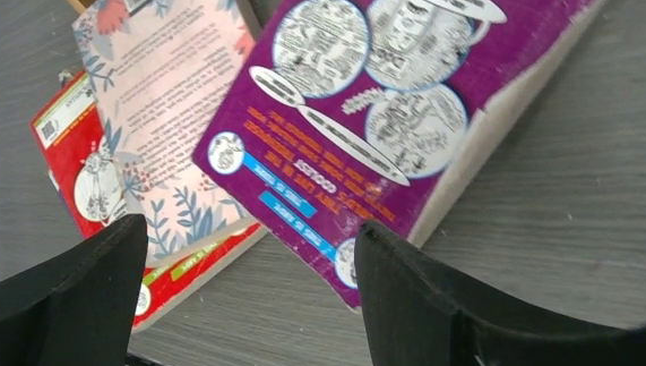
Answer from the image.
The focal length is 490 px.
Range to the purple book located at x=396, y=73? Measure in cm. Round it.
23

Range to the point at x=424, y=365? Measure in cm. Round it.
9

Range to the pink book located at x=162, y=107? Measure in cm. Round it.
30

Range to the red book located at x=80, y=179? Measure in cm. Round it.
35

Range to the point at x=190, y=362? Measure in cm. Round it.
38

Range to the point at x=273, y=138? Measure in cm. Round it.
25

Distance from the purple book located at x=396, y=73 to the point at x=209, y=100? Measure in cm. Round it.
12

